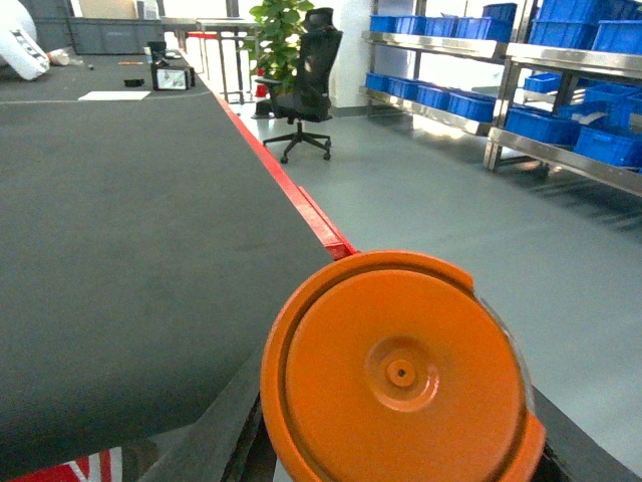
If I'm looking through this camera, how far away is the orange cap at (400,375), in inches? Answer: From where the picture was taken, the orange cap at (400,375) is about 2.6 in away.
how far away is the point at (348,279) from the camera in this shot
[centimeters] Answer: The estimated depth of the point at (348,279) from the camera is 6.9 cm.
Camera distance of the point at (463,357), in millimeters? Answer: Measured from the camera, the point at (463,357) is 66 mm away.
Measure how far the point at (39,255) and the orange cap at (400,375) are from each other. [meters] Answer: The distance of the point at (39,255) from the orange cap at (400,375) is about 0.608 m.
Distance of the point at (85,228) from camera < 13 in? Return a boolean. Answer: False
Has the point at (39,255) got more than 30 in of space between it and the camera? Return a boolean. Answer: False
